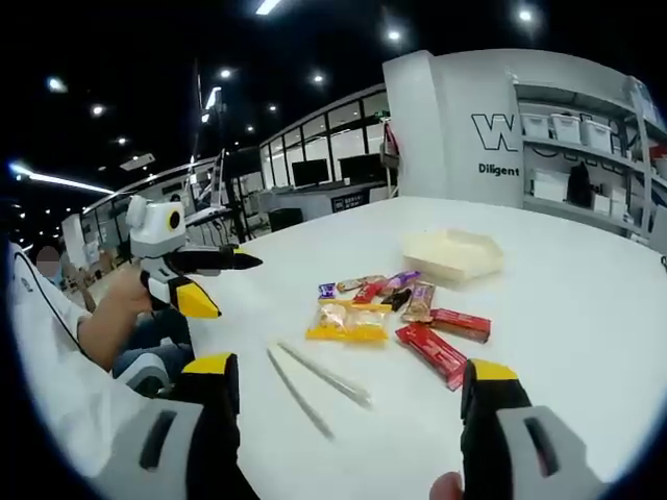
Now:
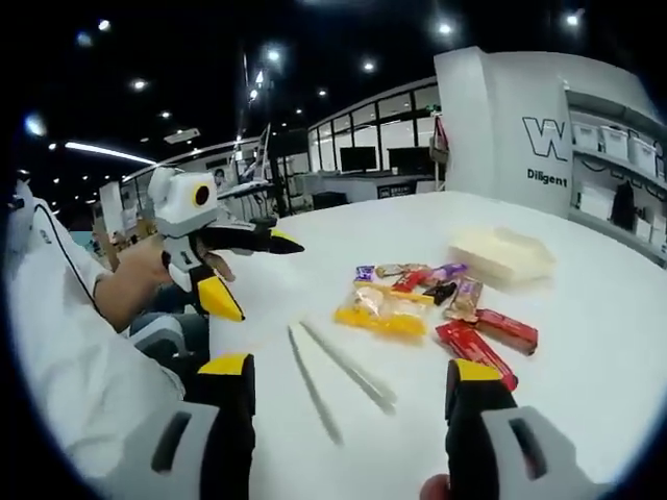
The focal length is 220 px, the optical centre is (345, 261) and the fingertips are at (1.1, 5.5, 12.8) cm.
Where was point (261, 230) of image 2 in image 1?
[225, 249]
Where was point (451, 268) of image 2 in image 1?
[405, 276]
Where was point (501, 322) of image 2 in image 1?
[455, 318]
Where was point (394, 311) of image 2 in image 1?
[357, 322]
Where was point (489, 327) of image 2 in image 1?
[444, 324]
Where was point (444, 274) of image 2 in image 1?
[398, 282]
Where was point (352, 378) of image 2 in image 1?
[329, 383]
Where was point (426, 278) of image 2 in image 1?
[383, 288]
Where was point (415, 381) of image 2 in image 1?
[384, 380]
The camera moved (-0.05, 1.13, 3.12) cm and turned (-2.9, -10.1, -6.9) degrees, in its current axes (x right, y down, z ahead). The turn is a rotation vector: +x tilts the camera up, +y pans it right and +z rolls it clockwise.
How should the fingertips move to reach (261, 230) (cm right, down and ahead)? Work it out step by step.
Match in image 1: (225, 249)
Lens distortion: too large to triangulate
Depth: about 23.2 cm
Right of the camera: about -9.5 cm
Down from the camera: about -3.5 cm
Offset = (right, down, depth) - fingertips = (-9.5, -3.5, 23.2) - (1.1, 5.5, 12.8) = (-10.6, -9.0, 10.4) cm
Would the fingertips close on that exact spot? no
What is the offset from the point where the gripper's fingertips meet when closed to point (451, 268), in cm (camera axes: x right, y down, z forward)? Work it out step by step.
Match in image 1: (405, 276)
Lens distortion: small
With the camera's turn undone = (405, 276) rotated by (2.9, 10.1, 6.9) degrees = (447, 275)
Shift in y = 275 - 268 = 7 px, too small to triangulate
Depth: about 27.5 cm
Right of the camera: about 14.4 cm
Down from the camera: about 0.9 cm
Offset = (right, down, depth) - fingertips = (14.4, 0.9, 27.5) - (1.1, 5.5, 12.8) = (13.3, -4.6, 14.7) cm
Would the fingertips close on that exact spot? no
